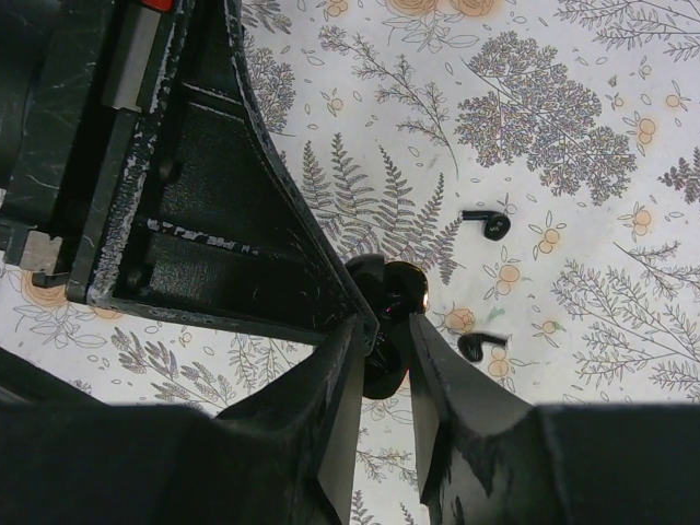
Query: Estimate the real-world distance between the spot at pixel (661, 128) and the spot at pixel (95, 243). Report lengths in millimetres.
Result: 327
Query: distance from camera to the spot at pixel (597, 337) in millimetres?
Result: 292
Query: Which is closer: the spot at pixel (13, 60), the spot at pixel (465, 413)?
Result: spot at pixel (465, 413)
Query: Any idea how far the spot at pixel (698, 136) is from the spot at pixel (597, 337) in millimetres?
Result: 148
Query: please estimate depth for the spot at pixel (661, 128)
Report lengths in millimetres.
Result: 293
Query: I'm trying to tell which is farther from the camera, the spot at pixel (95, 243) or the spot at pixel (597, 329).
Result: spot at pixel (597, 329)
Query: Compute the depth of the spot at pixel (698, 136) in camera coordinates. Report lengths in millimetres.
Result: 291
